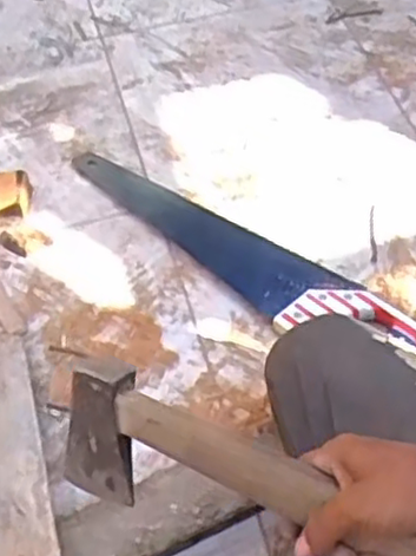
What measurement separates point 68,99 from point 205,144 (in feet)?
0.809

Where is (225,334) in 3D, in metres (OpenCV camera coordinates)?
(0.022, 0.068, 0.963)

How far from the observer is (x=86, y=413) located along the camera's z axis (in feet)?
1.939

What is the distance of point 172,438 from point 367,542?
5.92 inches

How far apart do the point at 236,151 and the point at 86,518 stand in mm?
567

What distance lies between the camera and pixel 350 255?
1.029 m

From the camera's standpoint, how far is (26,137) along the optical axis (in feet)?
3.947

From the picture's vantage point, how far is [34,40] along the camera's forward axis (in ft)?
4.432

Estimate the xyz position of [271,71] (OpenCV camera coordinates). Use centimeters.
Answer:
(10.2, -33.0, 126.0)

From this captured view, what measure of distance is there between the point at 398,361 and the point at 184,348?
1.179 feet

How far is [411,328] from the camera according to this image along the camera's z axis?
3.044ft

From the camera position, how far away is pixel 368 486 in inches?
18.56

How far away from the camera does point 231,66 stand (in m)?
1.283

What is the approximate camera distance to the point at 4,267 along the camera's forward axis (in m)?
1.050

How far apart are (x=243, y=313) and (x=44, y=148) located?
16.93 inches

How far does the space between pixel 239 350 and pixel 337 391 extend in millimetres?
331

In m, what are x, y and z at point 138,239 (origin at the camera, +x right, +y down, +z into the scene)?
(-0.091, -0.052, 1.057)

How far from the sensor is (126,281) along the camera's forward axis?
1015 millimetres
